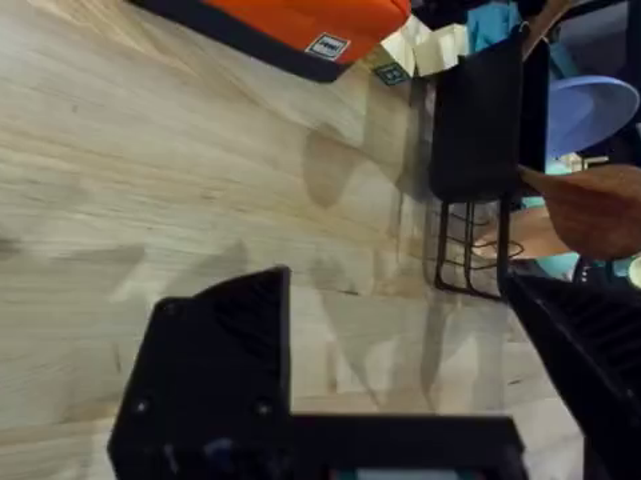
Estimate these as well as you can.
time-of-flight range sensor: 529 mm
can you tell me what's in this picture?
a robot's black gripper is over a light wooden surface, with an orange and black object at the top and a black holder with a wooden utensil and other items on the right.

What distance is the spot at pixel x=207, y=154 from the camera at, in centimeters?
34.6 centimetres

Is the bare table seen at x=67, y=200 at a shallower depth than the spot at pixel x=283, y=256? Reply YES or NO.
YES

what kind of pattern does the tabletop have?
light wood grain

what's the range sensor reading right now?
529 mm

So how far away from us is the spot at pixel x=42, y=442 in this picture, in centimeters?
25.6 centimetres

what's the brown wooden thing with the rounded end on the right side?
a wooden spoon or similar utensil

